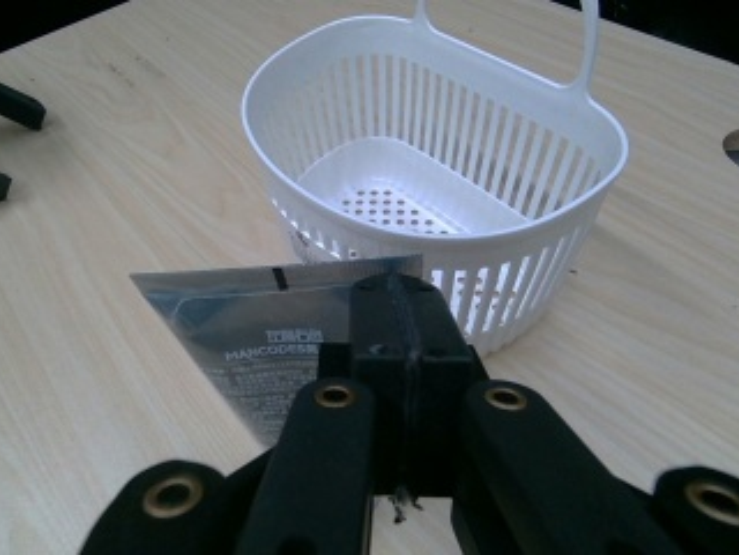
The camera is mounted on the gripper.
Question: Looking at this photo, what's the depth of pixel (188, 375)?
Answer: 24.8 cm

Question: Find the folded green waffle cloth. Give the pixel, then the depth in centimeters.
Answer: Not found

Question: Where in the image do you see the basket, and how far from the camera (in centimeters)?
Answer: (437, 174), 29.4 cm

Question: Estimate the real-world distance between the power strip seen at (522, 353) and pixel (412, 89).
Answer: Power strip not visible

